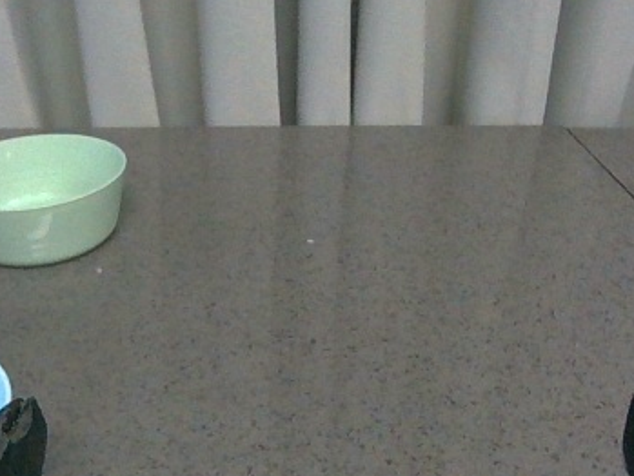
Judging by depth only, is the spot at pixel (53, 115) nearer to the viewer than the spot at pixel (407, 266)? No
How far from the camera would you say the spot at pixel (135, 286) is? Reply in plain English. The depth is 0.414 m.
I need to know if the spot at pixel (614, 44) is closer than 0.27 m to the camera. No
